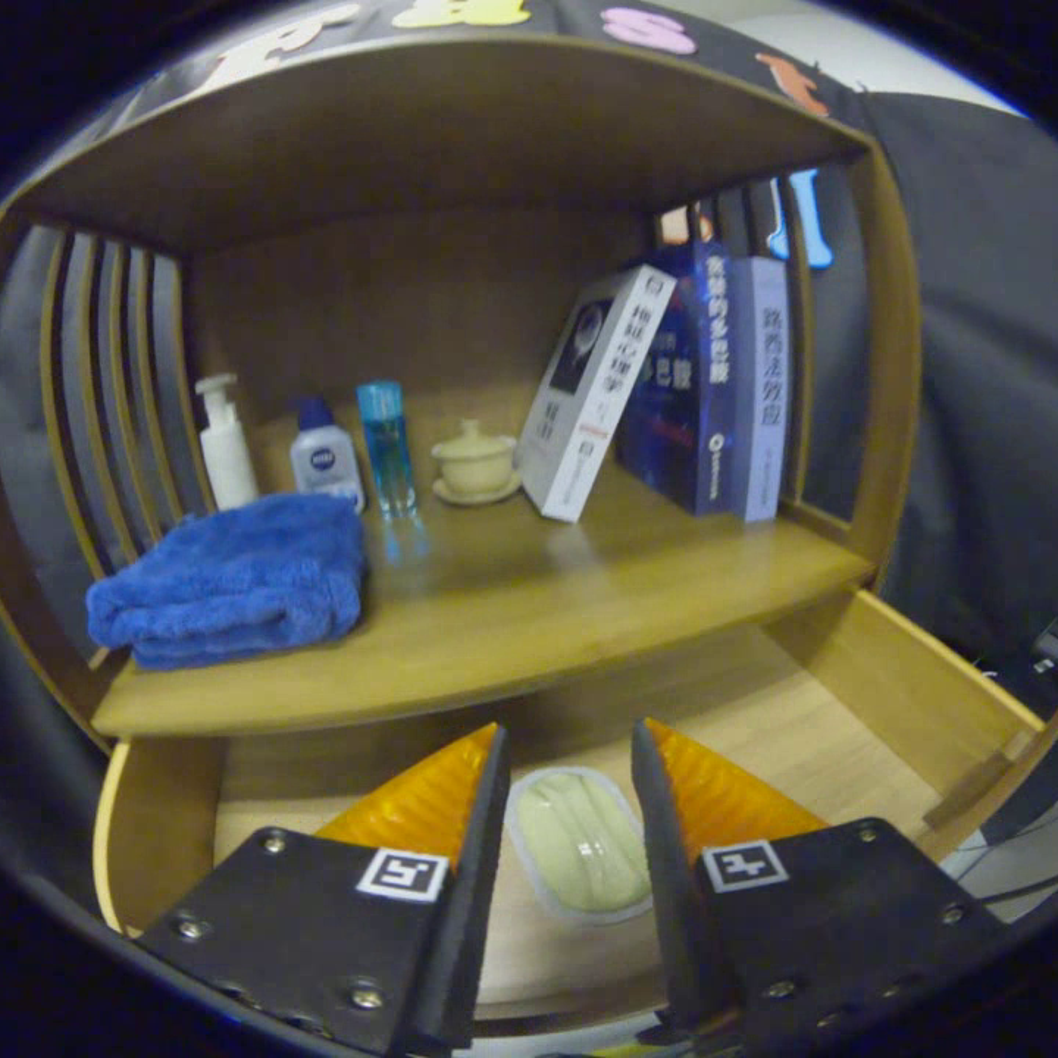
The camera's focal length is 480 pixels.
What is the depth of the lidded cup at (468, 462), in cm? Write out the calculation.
True span: about 7.3 cm
Edges: (434, 462), (513, 462)
Span in pixels = 513 - 434 = 79 px
Depth = focal length * true span / span in pixels = 480 * 7.3 / 79 = 44.4 cm
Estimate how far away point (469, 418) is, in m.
0.497
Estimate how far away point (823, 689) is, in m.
0.338
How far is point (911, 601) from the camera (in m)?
0.989
